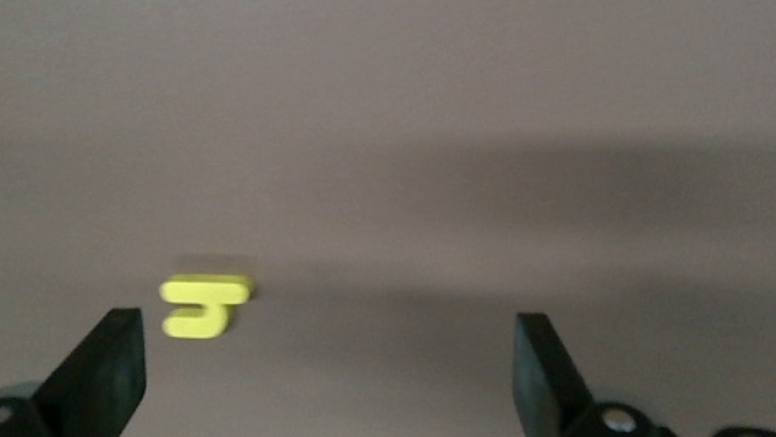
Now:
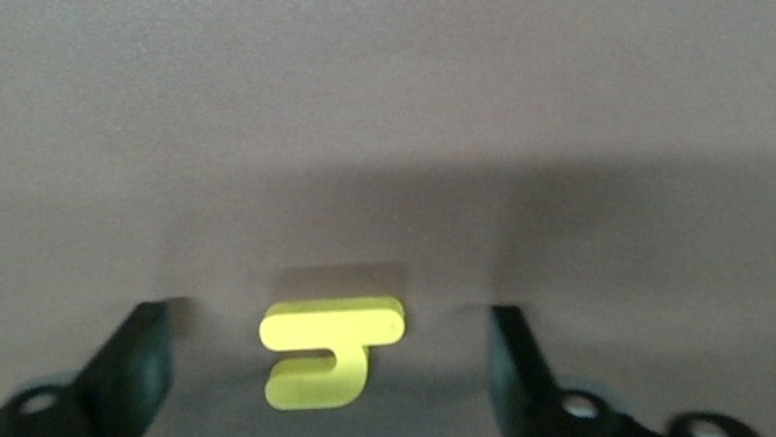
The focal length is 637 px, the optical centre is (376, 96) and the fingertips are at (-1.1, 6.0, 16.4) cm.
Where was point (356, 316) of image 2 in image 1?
[219, 284]
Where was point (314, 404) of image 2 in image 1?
[193, 335]
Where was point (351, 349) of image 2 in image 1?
[214, 305]
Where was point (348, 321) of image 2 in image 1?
[215, 287]
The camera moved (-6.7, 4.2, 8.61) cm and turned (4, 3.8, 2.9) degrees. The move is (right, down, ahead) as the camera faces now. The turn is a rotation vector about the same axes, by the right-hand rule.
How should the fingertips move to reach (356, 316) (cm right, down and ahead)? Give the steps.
Match in image 1: (219, 284)
Lens distortion: small
With the camera's turn undone = (219, 284) rotated by (-4, -3.8, -2.9) degrees = (180, 347)
Shift in x = 180 − 356 = -176 px
Pixels from centre = 180 − 376 = -196 px
Depth = (focal length × move right − pixels from centre × move ahead) ÷ shift = (637 × (-6.7) − (-196) × 8.61) ÷ (-176) = (-4267.9 − (-1687.56)) ÷ (-176) = -2580.34 ÷ (-176) = 14.7 cm
Right of the camera = (x − centre x) × depth ÷ focal length = (356 − 376) × 14.7 ÷ 637 = -0.5 cm
Down from the camera = (y − centre y) × depth ÷ focal length = (316 − 96) × 14.7 ÷ 637 = 5.1 cm
Offset = (right, down, depth) − fingertips = (-0.5, 5.1, 14.7) − (-1.1, 6.0, 16.4) = (0.6, -0.9, -1.7) cm
Would closing now pinch that exact spot? maybe
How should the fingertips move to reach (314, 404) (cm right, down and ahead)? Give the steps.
Match in image 1: (193, 335)
Lens distortion: small
With the camera's turn undone = (193, 335) rotated by (-4, -3.8, -2.9) degrees = (154, 404)
Shift in x = 154 − 314 = -160 px
Pixels from centre = 154 − 376 = -222 px
Depth = (focal length × move right − pixels from centre × move ahead) ÷ shift = (637 × (-6.7) − (-222) × 8.61) ÷ (-160) = (-4267.9 − (-1911.42)) ÷ (-160) = -2356.48 ÷ (-160) = 14.7 cm
Right of the camera = (x − centre x) × depth ÷ focal length = (314 − 376) × 14.7 ÷ 637 = -1.4 cm
Down from the camera = (y − centre y) × depth ÷ focal length = (404 − 96) × 14.7 ÷ 637 = 7.1 cm
Offset = (right, down, depth) − fingertips = (-1.4, 7.1, 14.7) − (-1.1, 6.0, 16.4) = (-0.3, 1.1, -1.7) cm
Would closing now pinch that exact spot? maybe
